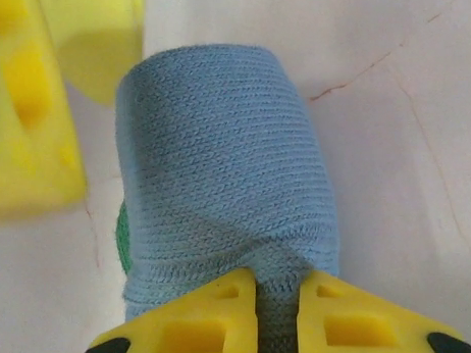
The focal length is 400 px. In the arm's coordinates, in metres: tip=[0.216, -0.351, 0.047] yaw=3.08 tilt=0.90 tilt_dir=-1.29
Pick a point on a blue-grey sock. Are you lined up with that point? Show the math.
Blue-grey sock: pixel (227, 189)
Spot straight below the gripper: (320, 297)
Error right in the picture: about -0.004 m
Error up in the picture: about 0.022 m
Picture right, in the arm's axes = (cos(yaw), sin(yaw)) = (cos(3.08), sin(3.08)) = (-0.998, 0.062)
Picture up, in the arm's axes = (-sin(yaw), cos(yaw)) = (-0.062, -0.998)
Move = error right * picture right + error up * picture up = -0.004 * (-0.998, 0.062) + 0.022 * (-0.062, -0.998) = (0.003, -0.022) m
Goal = tip + move = (0.216, -0.351) + (0.003, -0.022) = (0.219, -0.373) m
Distance to move = sqrt(0.003^2 + (-0.022)^2) = 0.022 m
Lined up (within 0.02 m)? 0.022 >= 0.02, so no
